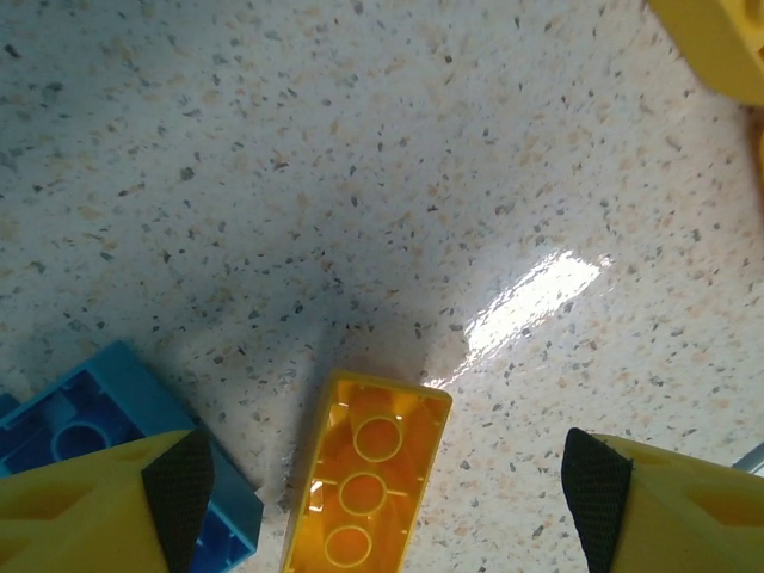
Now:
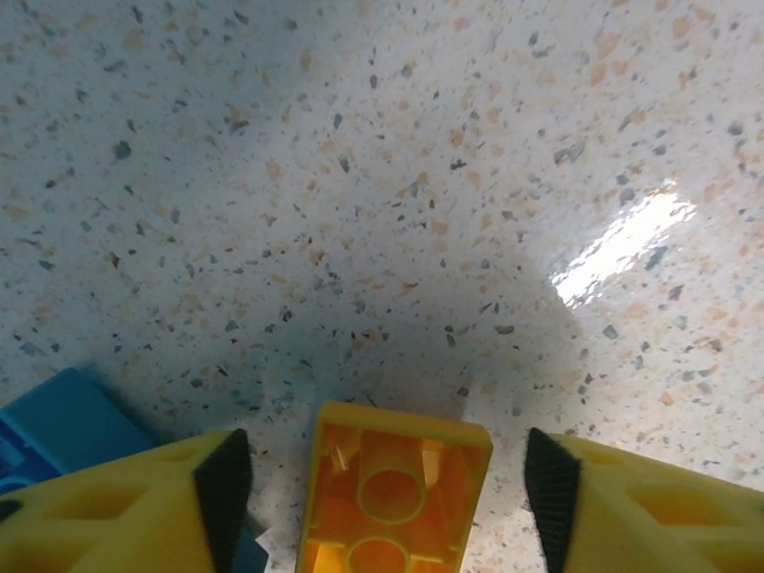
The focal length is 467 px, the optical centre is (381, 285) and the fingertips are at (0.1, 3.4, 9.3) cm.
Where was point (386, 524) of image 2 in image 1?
[372, 461]
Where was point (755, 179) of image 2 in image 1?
[615, 236]
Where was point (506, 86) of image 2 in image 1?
[467, 160]
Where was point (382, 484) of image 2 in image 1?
[370, 431]
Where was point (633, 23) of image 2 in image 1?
[545, 131]
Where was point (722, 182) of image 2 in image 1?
[597, 235]
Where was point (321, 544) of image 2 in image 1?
[321, 482]
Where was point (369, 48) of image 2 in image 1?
[379, 124]
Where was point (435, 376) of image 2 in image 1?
[404, 361]
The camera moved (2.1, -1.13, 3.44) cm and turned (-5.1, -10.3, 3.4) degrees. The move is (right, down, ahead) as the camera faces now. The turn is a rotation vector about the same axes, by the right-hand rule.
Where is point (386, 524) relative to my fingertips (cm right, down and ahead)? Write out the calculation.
In image 1: (372, 461)
Lens distortion: small
Corrected for the turn = (372, 461) rotated by (5.1, 10.3, -3.4) degrees = (465, 415)
Parallax in y = 415 − 524 = -109 px
Pixels from centre = 415 − 285 = 130 px
Depth = (focal length × move down − pixels from centre × move ahead) ÷ parallax = (467 × (-1.13) − 130 × 3.44) ÷ (-109) = (-527.71 − 447.2) ÷ (-109) = -974.91 ÷ (-109) = 8.9 cm
Right of the camera = (x − centre x) × depth ÷ focal length = (386 − 381) × 8.9 ÷ 467 = 0.1 cm
Down from the camera = (y − centre y) × depth ÷ focal length = (524 − 285) × 8.9 ÷ 467 = 4.6 cm
Offset = (right, down, depth) − fingertips = (0.1, 4.6, 8.9) − (0.1, 3.4, 9.3) = (0.0, 1.2, -0.4) cm
Is that point where the fingertips would close? yes
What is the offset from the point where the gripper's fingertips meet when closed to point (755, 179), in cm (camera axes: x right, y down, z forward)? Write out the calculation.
In image 1: (615, 236)
Lens distortion: small, but there's too little parallax to triangulate reliably
Depth by eye ≈ 9.0 cm
Right of the camera = (x − centre x) × depth ÷ focal length = (755 − 381) × 9.0 ÷ 467 = 7.2 cm
Down from the camera = (y − centre y) × depth ÷ focal length = (179 − 285) × 9.0 ÷ 467 = -2.0 cm
Offset = (right, down, depth) − fingertips = (7.2, -2.0, 9.0) − (0.1, 3.4, 9.3) = (7.1, -5.4, -0.3) cm
Is that point where the fingertips would close? no
